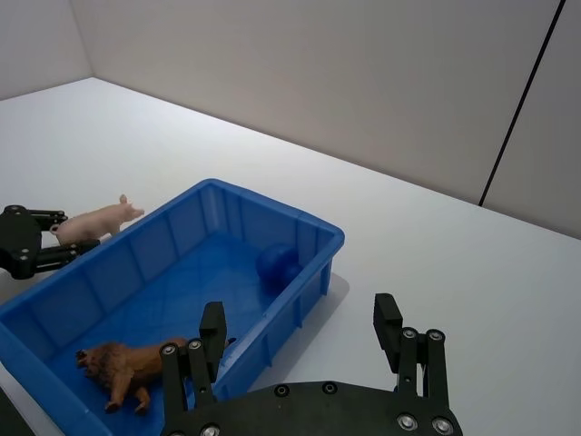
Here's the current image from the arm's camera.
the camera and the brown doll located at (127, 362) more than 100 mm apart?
Yes
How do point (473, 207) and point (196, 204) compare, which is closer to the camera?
Point (196, 204)
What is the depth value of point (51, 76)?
876 mm
